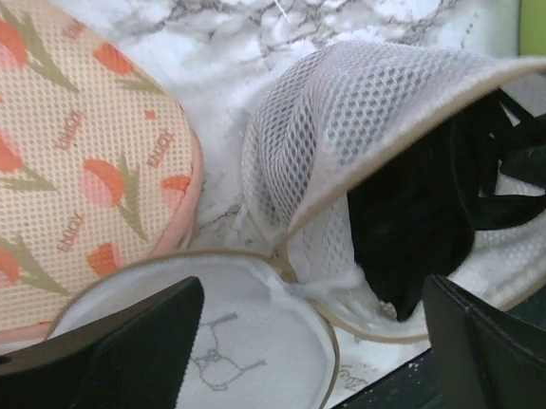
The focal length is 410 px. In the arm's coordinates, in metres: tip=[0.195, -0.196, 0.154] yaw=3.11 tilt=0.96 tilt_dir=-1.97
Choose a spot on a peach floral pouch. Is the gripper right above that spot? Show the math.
Peach floral pouch: pixel (64, 158)
Going straight down, the gripper lands at: (242, 265)
Gap right in the image ≈ -0.088 m
Gap up in the image ≈ 0.058 m
Image right, in the arm's axes = (cos(yaw), sin(yaw)) = (cos(3.11), sin(3.11)) = (-1.000, 0.032)
Image up, in the arm's axes = (-sin(yaw), cos(yaw)) = (-0.032, -1.000)
Move = gap right × image right + gap up × image up = -0.088 × (-1.000, 0.032) + 0.058 × (-0.032, -1.000) = (0.086, -0.061) m
Goal = tip + move = (0.195, -0.196) + (0.086, -0.061) = (0.281, -0.257) m
Length of the move = √(0.086² + (-0.061)²) = 0.105 m
Lined up (within 0.02 m)? 0.105 ≥ 0.02, so no
